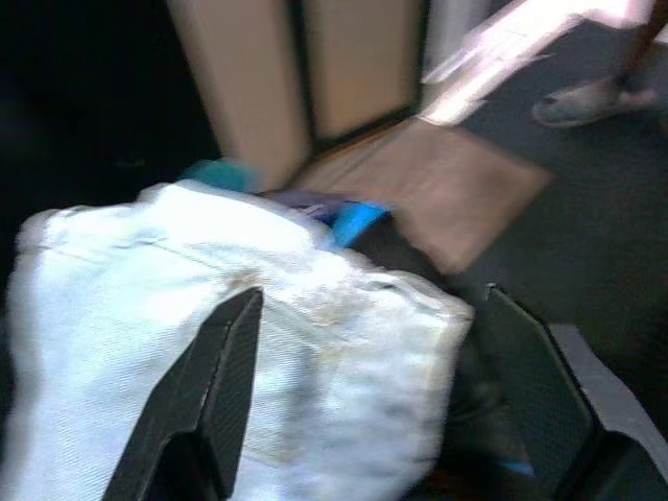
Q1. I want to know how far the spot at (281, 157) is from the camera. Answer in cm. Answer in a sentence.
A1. The distance from the camera to the spot at (281, 157) is 84.3 centimetres.

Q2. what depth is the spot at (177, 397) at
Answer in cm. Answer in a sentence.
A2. The distance from the camera to the spot at (177, 397) is 7.3 centimetres.

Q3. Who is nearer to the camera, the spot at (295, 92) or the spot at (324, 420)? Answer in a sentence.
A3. Between the spot at (324, 420) and the spot at (295, 92), the nearer to the camera turns out to be the spot at (324, 420).

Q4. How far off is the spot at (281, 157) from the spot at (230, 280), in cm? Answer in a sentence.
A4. The direct distance between the spot at (230, 280) and the spot at (281, 157) works out to 70.8 centimetres.

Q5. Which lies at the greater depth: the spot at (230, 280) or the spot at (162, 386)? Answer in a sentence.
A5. Between the spot at (162, 386) and the spot at (230, 280), the one that lies farther from the camera is the spot at (230, 280).

